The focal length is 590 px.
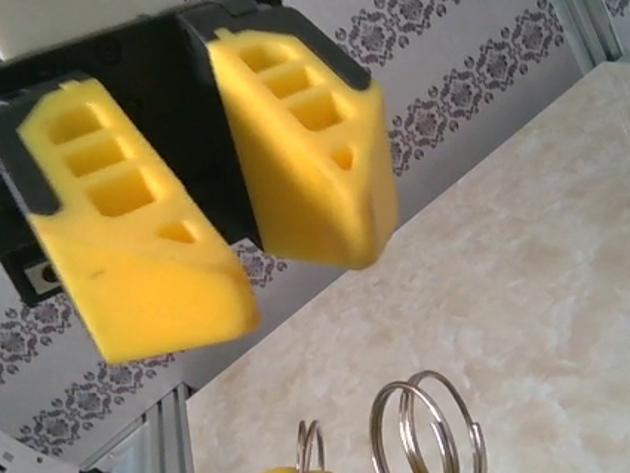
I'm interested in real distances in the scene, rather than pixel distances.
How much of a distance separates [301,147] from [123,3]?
69 millimetres

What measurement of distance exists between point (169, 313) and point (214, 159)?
0.255 ft

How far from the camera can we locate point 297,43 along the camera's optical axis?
13.8 cm

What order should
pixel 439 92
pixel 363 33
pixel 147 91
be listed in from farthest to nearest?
pixel 439 92
pixel 363 33
pixel 147 91

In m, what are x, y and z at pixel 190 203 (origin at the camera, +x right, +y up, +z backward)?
(-0.022, 0.006, -0.103)

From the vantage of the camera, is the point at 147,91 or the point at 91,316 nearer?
the point at 91,316

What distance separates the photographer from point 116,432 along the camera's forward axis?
80.9cm

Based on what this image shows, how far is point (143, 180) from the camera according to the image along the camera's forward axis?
0.355 feet

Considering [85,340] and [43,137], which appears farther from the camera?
[85,340]

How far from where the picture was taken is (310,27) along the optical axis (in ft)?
0.474

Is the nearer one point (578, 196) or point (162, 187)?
point (162, 187)

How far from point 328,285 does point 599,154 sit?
377mm

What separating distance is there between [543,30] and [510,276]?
0.397 meters

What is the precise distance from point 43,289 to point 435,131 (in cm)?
69.7

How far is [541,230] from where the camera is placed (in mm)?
599

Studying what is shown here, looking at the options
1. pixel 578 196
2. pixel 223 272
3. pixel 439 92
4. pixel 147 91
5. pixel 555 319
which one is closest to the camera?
pixel 223 272

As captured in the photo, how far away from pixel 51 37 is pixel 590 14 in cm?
79.7

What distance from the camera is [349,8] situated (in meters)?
0.719

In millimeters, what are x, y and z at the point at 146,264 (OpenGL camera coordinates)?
(-28, -5, -95)

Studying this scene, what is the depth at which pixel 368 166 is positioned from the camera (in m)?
0.111

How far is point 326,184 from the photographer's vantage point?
112 millimetres

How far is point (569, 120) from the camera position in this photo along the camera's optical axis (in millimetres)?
718

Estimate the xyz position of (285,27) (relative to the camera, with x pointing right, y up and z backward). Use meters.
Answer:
(-0.007, 0.050, -0.144)
